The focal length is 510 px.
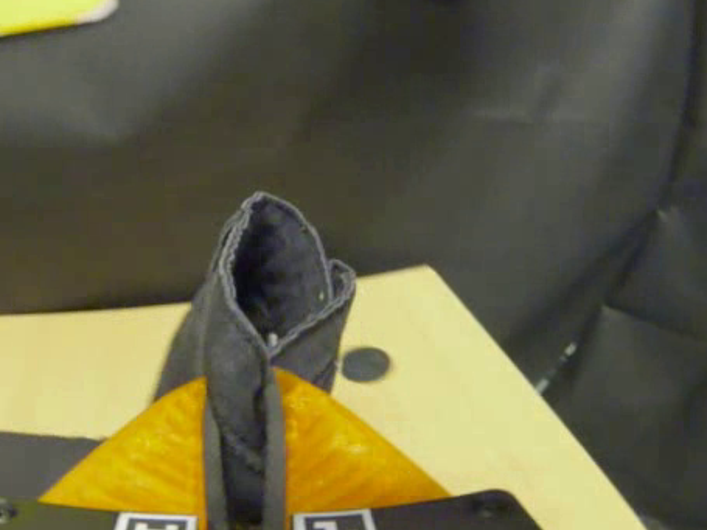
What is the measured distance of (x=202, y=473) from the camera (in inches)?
3.57

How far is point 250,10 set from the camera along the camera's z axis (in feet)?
1.141

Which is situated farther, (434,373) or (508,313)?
(508,313)

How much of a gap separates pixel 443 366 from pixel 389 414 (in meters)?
0.084

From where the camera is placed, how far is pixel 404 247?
0.590 metres

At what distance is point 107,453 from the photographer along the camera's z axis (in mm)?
92

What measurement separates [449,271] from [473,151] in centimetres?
17.6

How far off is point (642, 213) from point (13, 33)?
0.807 metres

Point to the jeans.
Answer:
[258, 300]

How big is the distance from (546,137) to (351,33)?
0.946 feet

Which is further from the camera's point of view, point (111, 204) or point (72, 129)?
point (111, 204)

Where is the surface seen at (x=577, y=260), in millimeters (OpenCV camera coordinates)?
(317, 6, 656)

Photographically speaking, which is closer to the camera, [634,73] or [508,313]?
[634,73]

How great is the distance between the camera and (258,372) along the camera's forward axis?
141 mm

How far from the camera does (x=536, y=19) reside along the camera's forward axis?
460mm

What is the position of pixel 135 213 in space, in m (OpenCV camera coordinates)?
(-0.202, -0.051, 0.433)

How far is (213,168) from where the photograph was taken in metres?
0.431

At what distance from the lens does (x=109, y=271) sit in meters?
0.469
